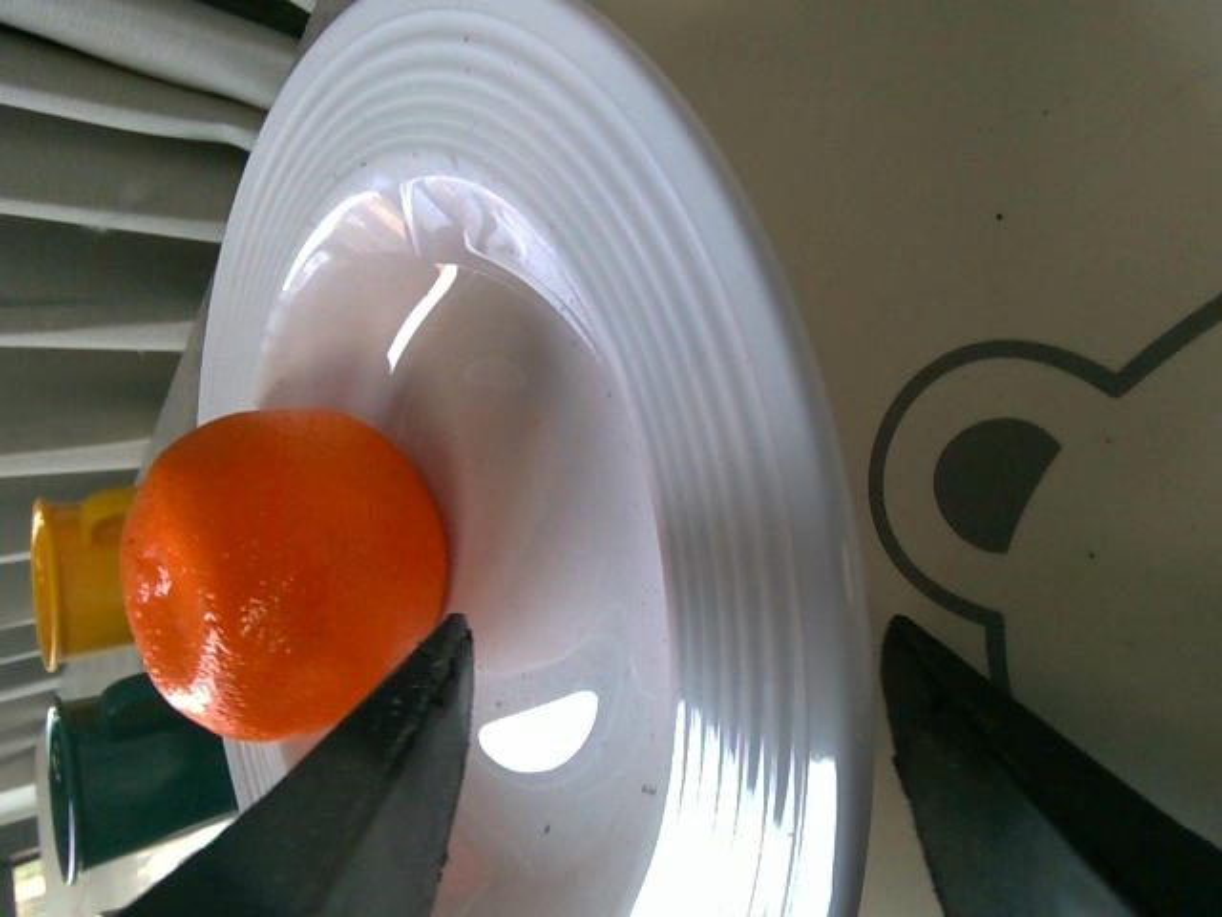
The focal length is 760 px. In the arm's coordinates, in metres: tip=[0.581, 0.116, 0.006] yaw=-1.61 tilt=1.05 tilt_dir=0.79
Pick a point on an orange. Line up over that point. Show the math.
Orange: at (281, 553)
Going straight down, the gripper lands at: (670, 638)
Error right in the image: about -0.078 m
Error up in the image: about 0.010 m
Image right, in the arm's axes = (cos(yaw), sin(yaw)) = (cos(-1.61), sin(-1.61)) = (-0.039, -0.999)
Image up, in the arm's axes = (-sin(yaw), cos(yaw)) = (0.999, -0.039)
Move = error right * image right + error up * image up = -0.078 * (-0.039, -0.999) + 0.010 * (0.999, -0.039) = (0.013, 0.078) m
New position = tip + move = (0.581, 0.116) + (0.013, 0.078) = (0.594, 0.194) m
Length of the move = sqrt(0.013^2 + 0.078^2) = 0.079 m
Already lined up (within 0.02 m)? 0.079 >= 0.02, so no
